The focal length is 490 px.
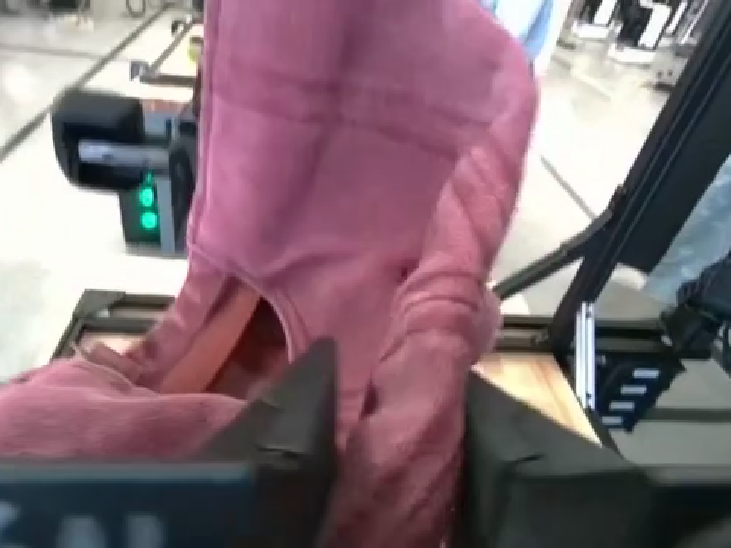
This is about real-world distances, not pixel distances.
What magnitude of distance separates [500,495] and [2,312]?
2.128 m

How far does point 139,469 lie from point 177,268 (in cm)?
85.0

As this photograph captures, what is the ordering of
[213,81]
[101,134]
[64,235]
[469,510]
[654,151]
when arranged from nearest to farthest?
[469,510] < [213,81] < [101,134] < [654,151] < [64,235]

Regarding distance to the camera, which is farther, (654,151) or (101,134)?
(654,151)

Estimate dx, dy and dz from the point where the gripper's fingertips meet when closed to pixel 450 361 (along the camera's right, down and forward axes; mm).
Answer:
(11, -4, -21)

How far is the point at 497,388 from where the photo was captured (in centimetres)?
8.2

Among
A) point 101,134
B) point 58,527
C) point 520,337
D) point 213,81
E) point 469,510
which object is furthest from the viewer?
point 520,337

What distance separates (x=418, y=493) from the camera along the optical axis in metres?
0.080

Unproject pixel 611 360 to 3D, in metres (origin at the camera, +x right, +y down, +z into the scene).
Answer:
(0.413, 0.145, 0.850)

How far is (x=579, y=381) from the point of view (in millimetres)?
767

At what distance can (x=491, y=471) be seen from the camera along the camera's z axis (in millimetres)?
68

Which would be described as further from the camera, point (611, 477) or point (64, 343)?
point (64, 343)

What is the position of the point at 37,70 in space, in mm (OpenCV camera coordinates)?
(-2488, -1544, 3576)

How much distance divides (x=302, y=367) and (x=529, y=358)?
31.04 inches

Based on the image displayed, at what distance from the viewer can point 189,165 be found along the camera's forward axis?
9.79 inches

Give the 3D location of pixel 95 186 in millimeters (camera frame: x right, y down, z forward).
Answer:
(-152, -49, 268)

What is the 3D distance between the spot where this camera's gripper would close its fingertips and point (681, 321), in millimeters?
927

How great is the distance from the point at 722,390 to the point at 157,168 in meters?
2.536

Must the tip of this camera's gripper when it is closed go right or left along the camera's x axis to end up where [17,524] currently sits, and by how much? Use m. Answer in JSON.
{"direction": "left", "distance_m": 0.028}

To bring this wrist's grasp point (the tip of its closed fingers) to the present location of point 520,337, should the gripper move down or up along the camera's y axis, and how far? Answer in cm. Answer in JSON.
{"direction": "down", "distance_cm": 8.6}

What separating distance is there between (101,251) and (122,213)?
0.188 m

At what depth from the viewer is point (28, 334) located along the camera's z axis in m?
1.655

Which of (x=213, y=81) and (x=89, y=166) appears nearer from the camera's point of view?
(x=213, y=81)

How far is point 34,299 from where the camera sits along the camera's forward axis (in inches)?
70.48

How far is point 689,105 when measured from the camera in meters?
0.582

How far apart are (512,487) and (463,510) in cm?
2.0

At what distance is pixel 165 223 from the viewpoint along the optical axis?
190.4cm
